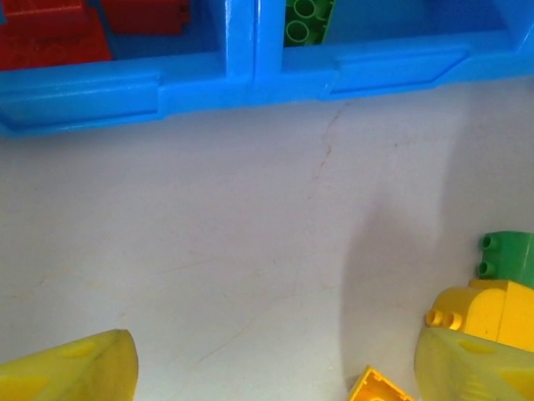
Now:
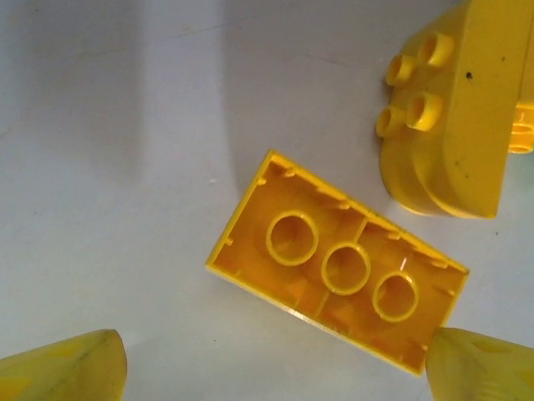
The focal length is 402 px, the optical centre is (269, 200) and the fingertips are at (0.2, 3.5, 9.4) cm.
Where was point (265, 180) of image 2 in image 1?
[367, 382]
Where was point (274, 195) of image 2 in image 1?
[369, 389]
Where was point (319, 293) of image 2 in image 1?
out of view
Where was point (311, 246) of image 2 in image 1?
out of view
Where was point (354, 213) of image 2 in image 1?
out of view
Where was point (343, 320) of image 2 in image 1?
out of view
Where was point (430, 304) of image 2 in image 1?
out of view
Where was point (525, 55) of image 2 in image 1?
[498, 330]
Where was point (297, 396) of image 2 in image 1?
out of view
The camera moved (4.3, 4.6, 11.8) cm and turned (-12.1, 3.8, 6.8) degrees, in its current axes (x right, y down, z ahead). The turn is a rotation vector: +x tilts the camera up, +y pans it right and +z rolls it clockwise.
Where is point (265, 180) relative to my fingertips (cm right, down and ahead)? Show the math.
In image 1: (367, 382)
Lens distortion: small
Without the rotation = (367, 382) rotated by (12.1, -3.8, -6.8) degrees = (348, 276)
Parallax in y = 276 - 180 = 96 px
Pixels from centre = 276 - 200 = 76 px
Depth = (focal length · move down - pixels from centre · move ahead) / parallax = (402 · 4.6 - 76 · 11.8) / 96 = (1849.2 - 896.8) / 96 = 952.4 / 96 = 9.9 cm
Right of the camera = (x - centre x) · depth / focal length = (265 - 269) · 9.9 / 402 = -0.1 cm
Down from the camera = (y - centre y) · depth / focal length = (180 - 200) · 9.9 / 402 = -0.5 cm
From the fingertips = (right, down, depth) - fingertips = (-0.1, -0.5, 9.9) - (0.2, 3.5, 9.4) = (-0.3, -4.0, 0.5) cm
Is that point where the fingertips would close? no
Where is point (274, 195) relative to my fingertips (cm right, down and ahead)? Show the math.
In image 1: (369, 389)
Lens distortion: small
Without the rotation = (369, 389) rotated by (12.1, -3.8, -6.8) degrees = (350, 281)
Parallax in y = 281 - 195 = 86 px
Pixels from centre = 281 - 200 = 81 px
Depth = (focal length · move down - pixels from centre · move ahead) / parallax = (402 · 4.6 - 81 · 11.8) / 86 = (1849.2 - 955.8) / 86 = 893.4 / 86 = 10.4 cm
Right of the camera = (x - centre x) · depth / focal length = (274 - 269) · 10.4 / 402 = 0.1 cm
Down from the camera = (y - centre y) · depth / focal length = (195 - 200) · 10.4 / 402 = -0.1 cm
From the fingertips = (right, down, depth) - fingertips = (0.1, -0.1, 10.4) - (0.2, 3.5, 9.4) = (-0.1, -3.6, 1.0) cm
Is that point where the fingertips would close? no
